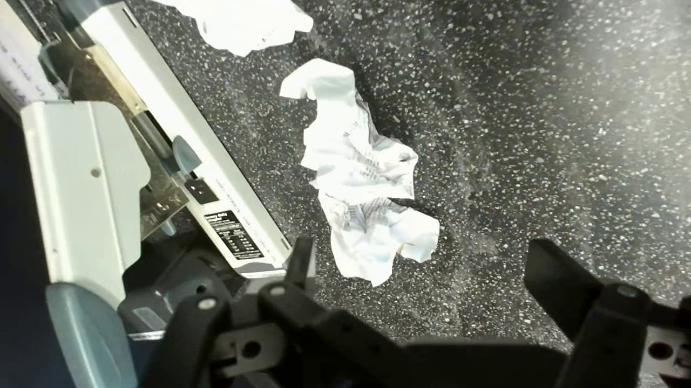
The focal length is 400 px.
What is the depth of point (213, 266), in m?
0.442
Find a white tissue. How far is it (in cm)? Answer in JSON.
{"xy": [243, 26], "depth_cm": 23.3}
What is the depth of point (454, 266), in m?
0.353
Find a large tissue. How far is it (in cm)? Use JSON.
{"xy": [360, 160], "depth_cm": 25.0}
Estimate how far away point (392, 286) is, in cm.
40.2
